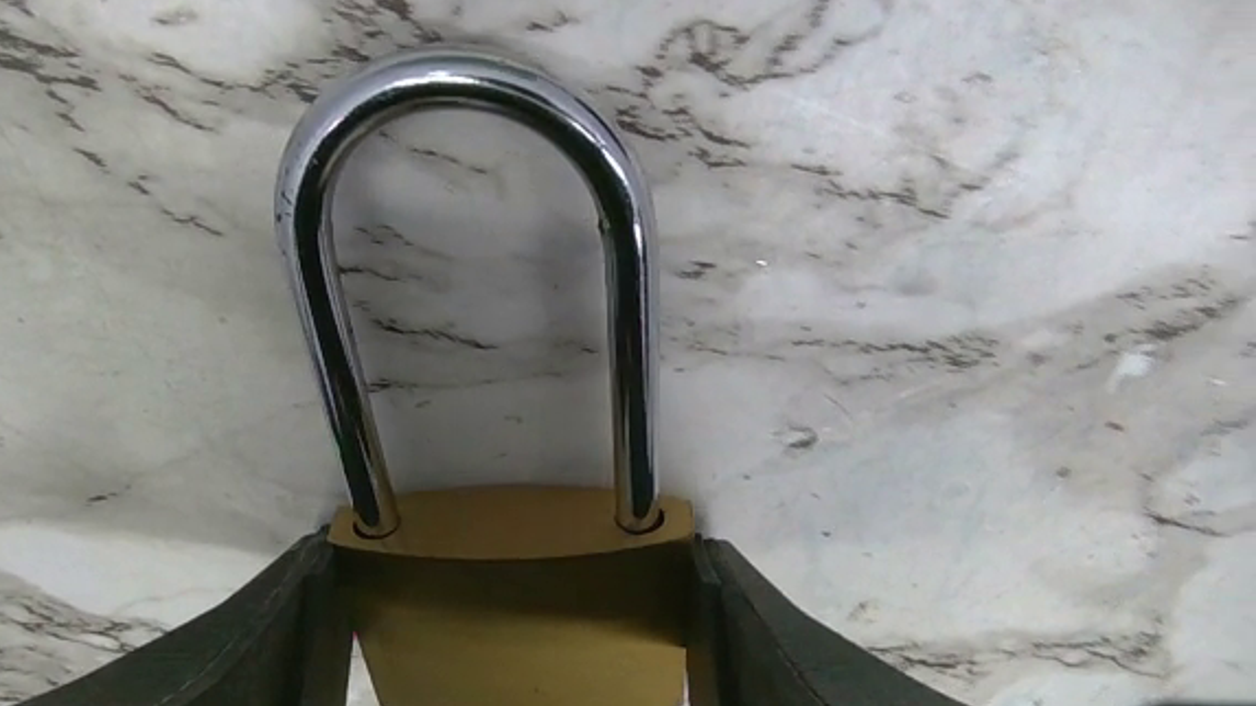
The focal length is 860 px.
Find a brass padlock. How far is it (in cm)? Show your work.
Position in the image: (514, 604)
Edges: (327, 410), (656, 367)
Size in the image = sqrt((656 - 327)^2 + (410 - 367)^2) = 332 px
Physical size ≈ 4.7 cm
Distance from the camera = focal length * physical size / size in the image = 860 * 4.7 / 332 = 12.2 cm
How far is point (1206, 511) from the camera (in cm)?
15.3
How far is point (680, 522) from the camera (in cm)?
13.7
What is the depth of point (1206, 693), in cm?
19.0
